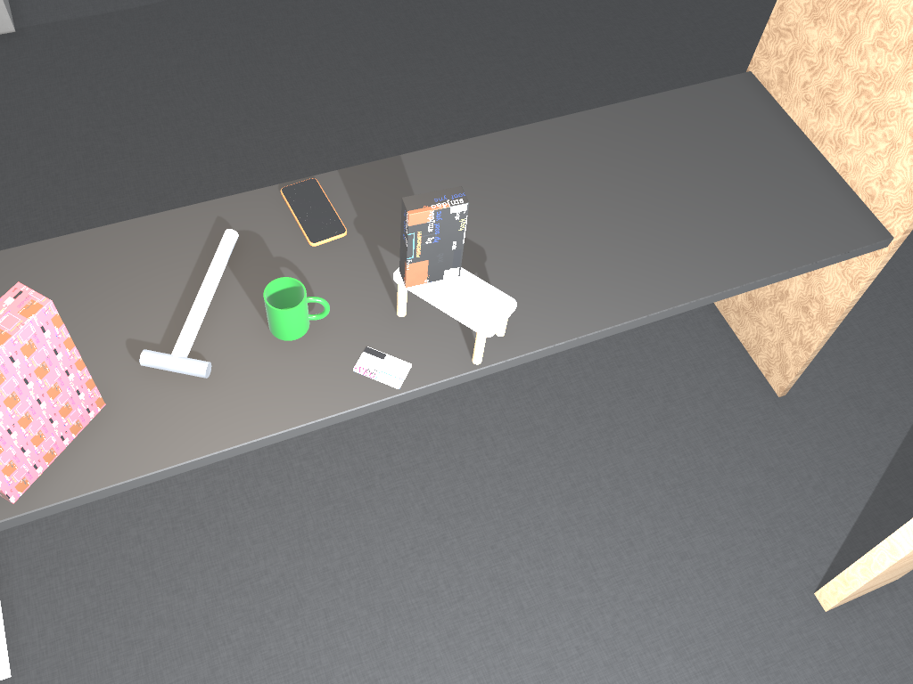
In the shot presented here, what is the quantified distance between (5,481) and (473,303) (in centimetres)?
74.5

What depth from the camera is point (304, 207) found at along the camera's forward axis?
5.420 ft

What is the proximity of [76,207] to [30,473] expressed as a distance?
51.21 inches

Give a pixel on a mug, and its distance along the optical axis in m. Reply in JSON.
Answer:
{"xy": [288, 298], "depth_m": 1.508}

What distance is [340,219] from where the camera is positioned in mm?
1643

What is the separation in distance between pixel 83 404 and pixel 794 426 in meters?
1.650

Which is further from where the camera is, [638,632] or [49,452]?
[638,632]

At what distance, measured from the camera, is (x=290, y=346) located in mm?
1491

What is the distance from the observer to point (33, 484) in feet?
4.338

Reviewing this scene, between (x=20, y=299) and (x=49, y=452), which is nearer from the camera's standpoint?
(x=20, y=299)

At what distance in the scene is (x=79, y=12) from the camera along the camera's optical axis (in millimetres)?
2857

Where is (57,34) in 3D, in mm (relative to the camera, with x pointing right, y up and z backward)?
(-1261, 973, -2790)

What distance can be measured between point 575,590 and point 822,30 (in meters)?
1.263

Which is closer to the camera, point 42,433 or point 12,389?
point 12,389

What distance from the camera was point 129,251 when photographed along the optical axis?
1575mm

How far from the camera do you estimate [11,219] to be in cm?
236.8

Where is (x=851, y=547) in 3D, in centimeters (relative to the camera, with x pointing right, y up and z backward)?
(90.6, -47.2, -202.7)

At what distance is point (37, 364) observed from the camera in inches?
47.38

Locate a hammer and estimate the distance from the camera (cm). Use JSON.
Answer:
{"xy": [194, 319], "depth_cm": 147.7}
